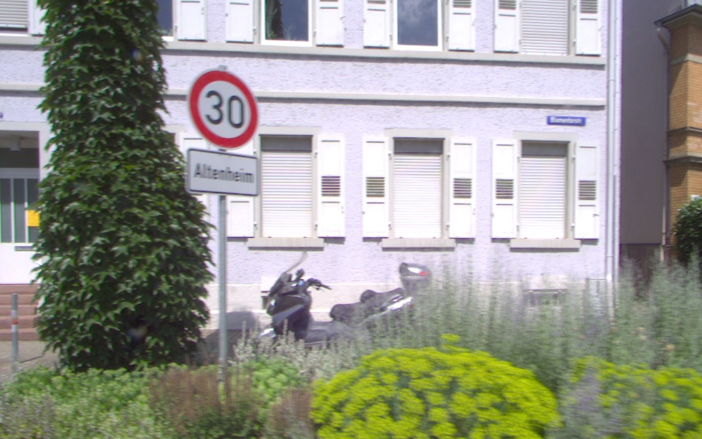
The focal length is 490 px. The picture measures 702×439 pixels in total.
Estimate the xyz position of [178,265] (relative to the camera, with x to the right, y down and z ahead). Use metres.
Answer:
(-1.52, 0.40, 4.44)

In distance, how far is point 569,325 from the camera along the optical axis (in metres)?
3.37

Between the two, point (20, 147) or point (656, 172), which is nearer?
point (20, 147)

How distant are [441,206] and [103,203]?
671 cm

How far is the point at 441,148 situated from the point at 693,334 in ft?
20.7

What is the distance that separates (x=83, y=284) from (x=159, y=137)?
1473 mm

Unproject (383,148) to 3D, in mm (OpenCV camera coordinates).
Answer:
(645, -1303, 9589)

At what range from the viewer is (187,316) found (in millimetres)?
4881

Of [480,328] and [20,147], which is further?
[20,147]

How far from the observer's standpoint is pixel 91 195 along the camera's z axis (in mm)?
4196

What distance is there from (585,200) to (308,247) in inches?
219

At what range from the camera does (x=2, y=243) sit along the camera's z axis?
1008 cm

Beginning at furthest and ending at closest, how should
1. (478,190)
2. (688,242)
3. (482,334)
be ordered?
1. (688,242)
2. (478,190)
3. (482,334)

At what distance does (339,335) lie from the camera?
20.5 feet

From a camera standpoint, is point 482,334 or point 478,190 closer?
point 482,334

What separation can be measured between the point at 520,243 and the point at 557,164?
1.76 meters

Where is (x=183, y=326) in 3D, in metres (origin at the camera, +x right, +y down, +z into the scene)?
(-1.60, 0.99, 4.76)

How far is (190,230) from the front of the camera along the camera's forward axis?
4.75m

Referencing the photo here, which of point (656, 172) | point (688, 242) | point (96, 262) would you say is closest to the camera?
point (96, 262)

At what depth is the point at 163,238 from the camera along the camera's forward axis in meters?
4.39

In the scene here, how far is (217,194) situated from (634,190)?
644 inches

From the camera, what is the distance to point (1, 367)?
6.73 m

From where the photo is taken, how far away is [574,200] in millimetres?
9578
